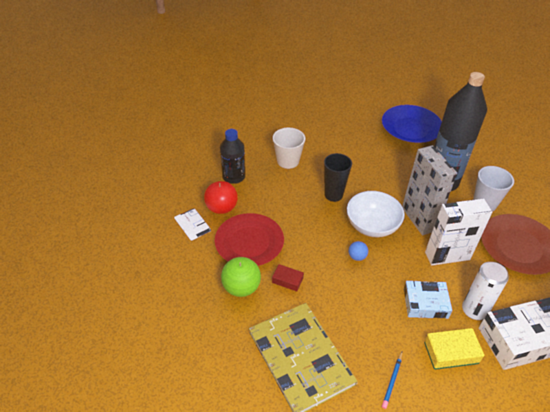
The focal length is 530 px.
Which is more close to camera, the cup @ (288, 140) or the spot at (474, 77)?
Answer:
The spot at (474, 77) is closer.
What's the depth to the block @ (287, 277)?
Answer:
It's roughly 112 cm from the lens.
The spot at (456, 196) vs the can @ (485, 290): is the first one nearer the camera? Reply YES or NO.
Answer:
NO
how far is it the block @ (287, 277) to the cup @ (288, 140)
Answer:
About 43 cm apart.
